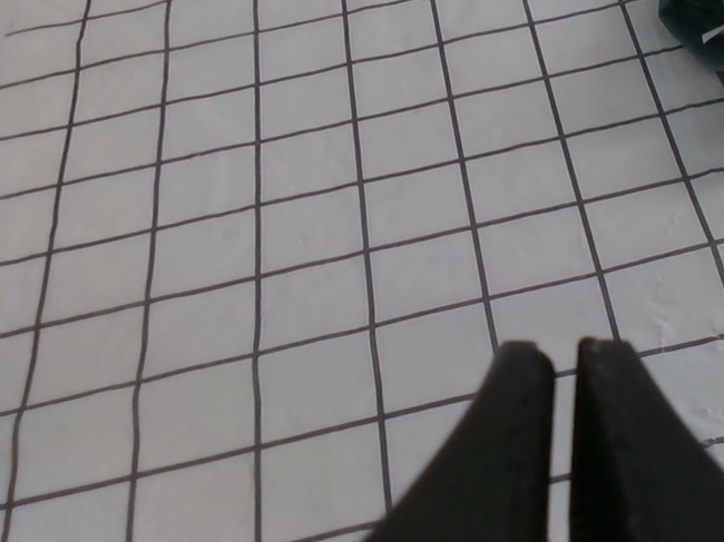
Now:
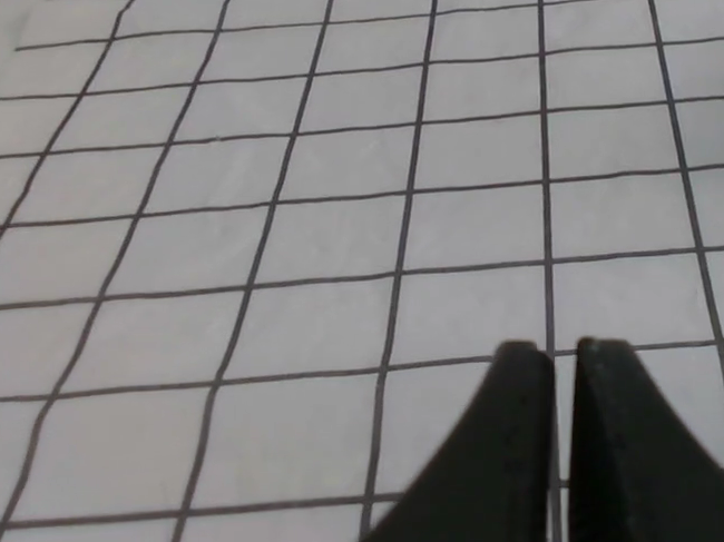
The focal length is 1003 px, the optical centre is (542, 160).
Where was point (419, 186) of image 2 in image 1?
[366, 176]
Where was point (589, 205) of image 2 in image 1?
[497, 176]
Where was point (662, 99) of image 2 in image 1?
[539, 76]
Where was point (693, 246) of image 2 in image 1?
[575, 200]
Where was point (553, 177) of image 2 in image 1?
[466, 156]
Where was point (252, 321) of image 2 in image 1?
[267, 303]
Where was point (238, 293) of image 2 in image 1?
[251, 282]
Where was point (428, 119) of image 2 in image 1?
[361, 116]
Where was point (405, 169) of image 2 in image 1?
[353, 163]
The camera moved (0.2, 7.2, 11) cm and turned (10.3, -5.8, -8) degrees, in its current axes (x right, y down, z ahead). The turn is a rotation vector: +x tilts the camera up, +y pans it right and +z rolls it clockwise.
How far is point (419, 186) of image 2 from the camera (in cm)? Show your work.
In image 1: (366, 176)
Lens distortion: small
With the camera's turn undone = (366, 176) rotated by (-10.3, 5.8, 8) degrees = (454, 339)
Disparity in y = 339 − 186 = 153 px
Pixels from centre = 339 − 160 = 179 px
Depth = (focal length × move down − pixels from centre × move ahead) ÷ disparity = (1003 × 7.2 − 179 × 11) ÷ 153 = (7221.6 − 1969) ÷ 153 = 5252.6 ÷ 153 = 34.3 cm
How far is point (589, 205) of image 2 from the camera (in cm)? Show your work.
In image 1: (497, 176)
Lens distortion: small
With the camera's turn undone = (497, 176) rotated by (-10.3, 5.8, 8) degrees = (584, 359)
Disparity in y = 359 − 205 = 154 px
Pixels from centre = 359 − 160 = 199 px
Depth = (focal length × move down − pixels from centre × move ahead) ÷ disparity = (1003 × 7.2 − 199 × 11) ÷ 154 = (7221.6 − 2189) ÷ 154 = 5032.6 ÷ 154 = 32.7 cm
